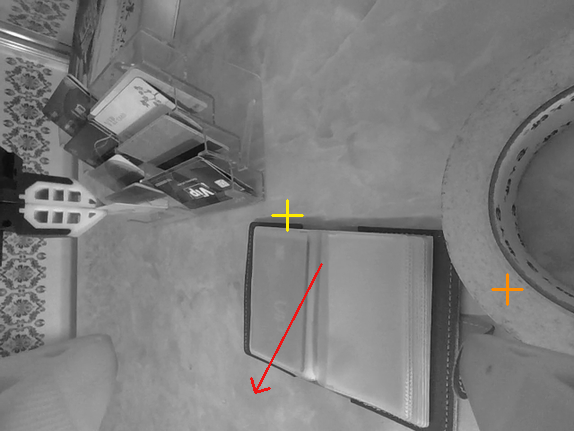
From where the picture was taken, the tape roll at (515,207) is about 16 centimetres away.
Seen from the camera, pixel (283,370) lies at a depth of 24 centimetres.
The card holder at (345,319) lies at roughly 20 centimetres from the camera.
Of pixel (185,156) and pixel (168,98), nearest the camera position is pixel (168,98).
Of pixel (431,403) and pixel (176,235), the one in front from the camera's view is pixel (431,403).
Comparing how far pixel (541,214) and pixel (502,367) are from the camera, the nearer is pixel (502,367).
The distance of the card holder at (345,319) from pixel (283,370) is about 7 centimetres.
